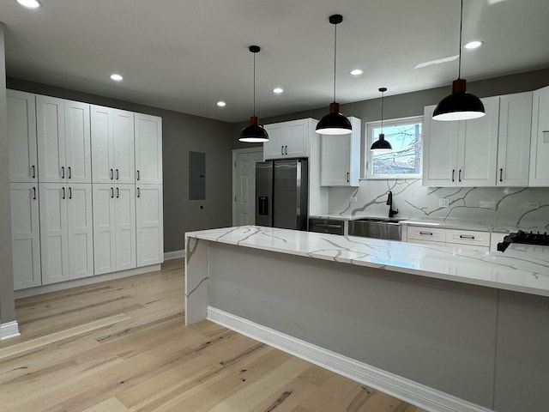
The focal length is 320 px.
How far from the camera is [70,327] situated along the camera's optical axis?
9.84 ft

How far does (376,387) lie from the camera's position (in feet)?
6.84

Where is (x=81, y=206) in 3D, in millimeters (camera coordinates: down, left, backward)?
(5, 2466, -4133)

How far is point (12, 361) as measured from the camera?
242 cm

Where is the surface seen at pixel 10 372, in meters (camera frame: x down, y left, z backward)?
(1.17, 1.86, -2.28)

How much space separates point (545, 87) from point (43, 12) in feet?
14.8

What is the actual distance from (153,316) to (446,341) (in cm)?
264

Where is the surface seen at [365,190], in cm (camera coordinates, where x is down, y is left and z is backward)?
(-23, -139, -493)

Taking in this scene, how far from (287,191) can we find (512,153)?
2796mm

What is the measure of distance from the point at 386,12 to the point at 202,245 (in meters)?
2.50

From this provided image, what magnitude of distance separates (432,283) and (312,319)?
0.93 meters

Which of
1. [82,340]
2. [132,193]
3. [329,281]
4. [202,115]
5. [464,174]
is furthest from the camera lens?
[202,115]

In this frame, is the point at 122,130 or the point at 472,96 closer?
the point at 472,96

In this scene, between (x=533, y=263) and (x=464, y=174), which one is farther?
(x=464, y=174)

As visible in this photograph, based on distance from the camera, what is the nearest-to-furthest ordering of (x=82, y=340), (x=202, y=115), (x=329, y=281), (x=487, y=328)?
1. (x=487, y=328)
2. (x=329, y=281)
3. (x=82, y=340)
4. (x=202, y=115)

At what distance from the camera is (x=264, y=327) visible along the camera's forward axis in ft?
8.96

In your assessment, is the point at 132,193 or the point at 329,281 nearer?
the point at 329,281

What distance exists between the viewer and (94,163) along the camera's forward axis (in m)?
4.23

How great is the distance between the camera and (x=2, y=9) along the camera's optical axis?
96.3 inches

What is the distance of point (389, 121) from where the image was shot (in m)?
4.68

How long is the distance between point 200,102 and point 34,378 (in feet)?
13.3

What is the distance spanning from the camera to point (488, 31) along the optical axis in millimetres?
2721

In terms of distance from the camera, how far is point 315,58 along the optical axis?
11.0ft
